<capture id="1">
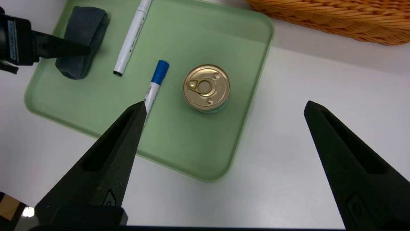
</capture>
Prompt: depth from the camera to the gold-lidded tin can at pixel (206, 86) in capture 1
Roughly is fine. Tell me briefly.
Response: Looks like 29cm.

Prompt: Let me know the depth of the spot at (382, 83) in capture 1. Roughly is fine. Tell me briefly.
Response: Estimated at 29cm.

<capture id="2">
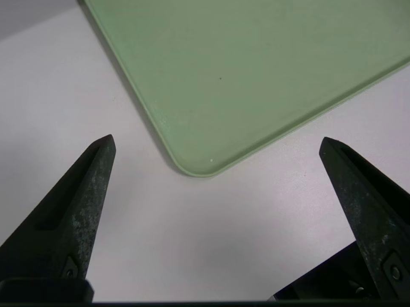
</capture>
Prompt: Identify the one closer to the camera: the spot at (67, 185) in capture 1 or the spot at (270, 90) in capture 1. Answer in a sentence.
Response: The spot at (67, 185) in capture 1 is closer.

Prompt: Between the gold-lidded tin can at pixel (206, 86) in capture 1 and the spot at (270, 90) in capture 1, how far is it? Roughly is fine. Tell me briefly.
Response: 10cm

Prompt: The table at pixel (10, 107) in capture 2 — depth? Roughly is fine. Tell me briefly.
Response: Somewhere near 27cm.

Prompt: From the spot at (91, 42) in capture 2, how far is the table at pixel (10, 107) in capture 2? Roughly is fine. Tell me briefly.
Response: Straight line: 11cm.

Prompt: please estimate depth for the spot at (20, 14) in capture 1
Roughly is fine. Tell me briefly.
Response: Maybe 41cm.

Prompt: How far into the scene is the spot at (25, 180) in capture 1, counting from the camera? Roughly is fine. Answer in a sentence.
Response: I'd say 35cm.

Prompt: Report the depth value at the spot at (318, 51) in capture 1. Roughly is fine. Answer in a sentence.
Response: It's about 31cm away.

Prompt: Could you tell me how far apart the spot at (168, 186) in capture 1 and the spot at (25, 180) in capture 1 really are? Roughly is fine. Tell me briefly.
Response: Estimated: 25cm.

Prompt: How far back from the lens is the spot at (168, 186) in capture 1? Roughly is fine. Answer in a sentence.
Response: That's 31cm.

